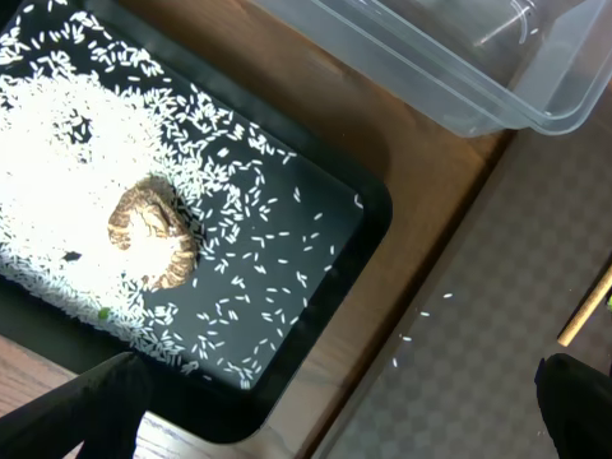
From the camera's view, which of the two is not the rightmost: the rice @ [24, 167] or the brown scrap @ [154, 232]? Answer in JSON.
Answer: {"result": "the rice"}
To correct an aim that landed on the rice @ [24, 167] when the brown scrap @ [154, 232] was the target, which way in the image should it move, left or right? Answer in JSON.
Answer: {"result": "right"}
